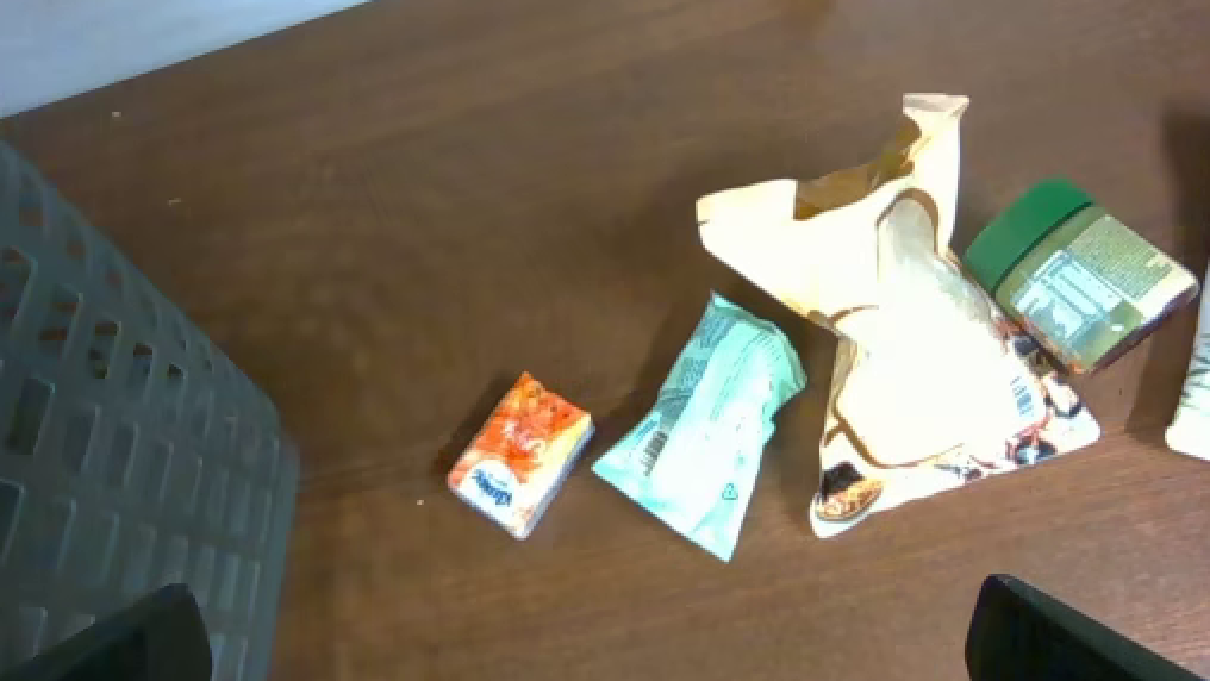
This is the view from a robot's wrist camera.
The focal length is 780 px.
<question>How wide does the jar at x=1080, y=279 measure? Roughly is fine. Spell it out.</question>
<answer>three inches</answer>
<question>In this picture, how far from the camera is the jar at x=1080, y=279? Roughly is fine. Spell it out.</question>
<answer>fourteen inches</answer>
